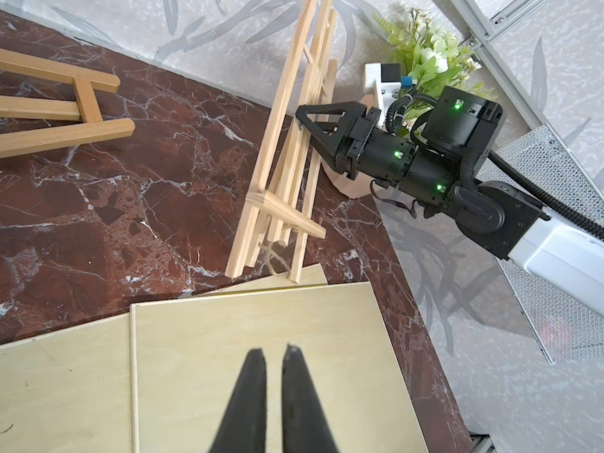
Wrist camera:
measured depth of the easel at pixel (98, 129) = 37.6 centimetres
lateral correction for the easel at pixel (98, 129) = left
